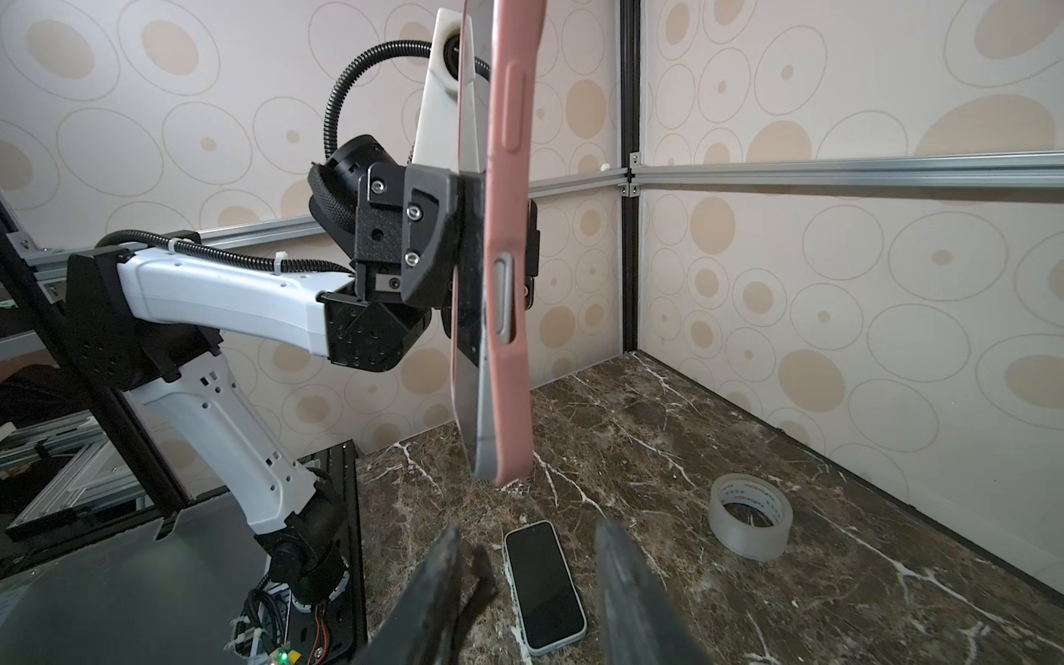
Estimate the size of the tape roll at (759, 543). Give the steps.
True size ~ 10.4 cm
Edges: (739, 554), (758, 478)
Apparent size = sqrt((758 - 739)**2 + (554 - 478)**2) = 78 px
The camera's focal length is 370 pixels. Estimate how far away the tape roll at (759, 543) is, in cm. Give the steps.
Distance from the camera = focal length * true size / apparent size = 370 * 10.4 / 78 = 49.3 cm
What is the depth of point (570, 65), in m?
0.757
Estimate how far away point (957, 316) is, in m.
0.463
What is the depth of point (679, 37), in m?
0.702
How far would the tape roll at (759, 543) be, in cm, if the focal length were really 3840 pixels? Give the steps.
Distance from the camera = focal length * true size / apparent size = 3840 * 10.4 / 78 = 512.0 cm
